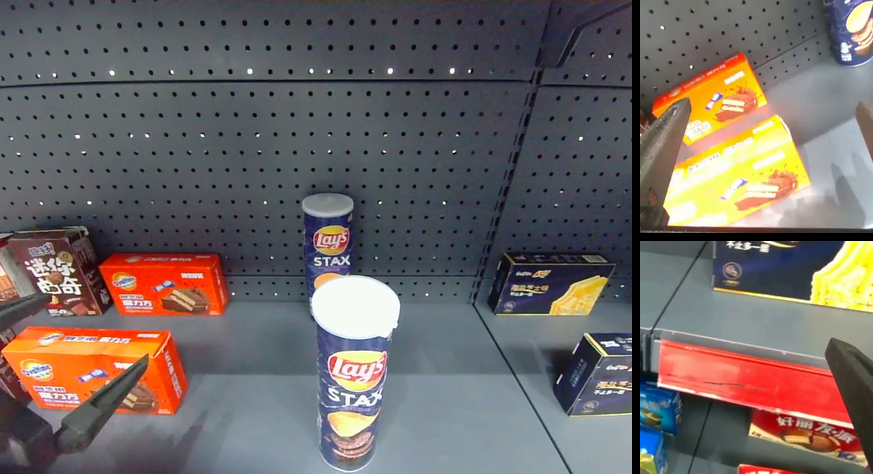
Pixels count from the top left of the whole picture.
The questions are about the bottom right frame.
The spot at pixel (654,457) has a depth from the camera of 46.3 cm.
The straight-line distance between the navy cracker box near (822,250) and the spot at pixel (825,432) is 41.7 cm.
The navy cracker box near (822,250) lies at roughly 27.0 cm from the camera.
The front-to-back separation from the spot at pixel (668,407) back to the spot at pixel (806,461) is 8.4 cm.
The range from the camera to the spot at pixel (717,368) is 24.1 cm.
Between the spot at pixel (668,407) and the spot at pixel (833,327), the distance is 38.7 cm.
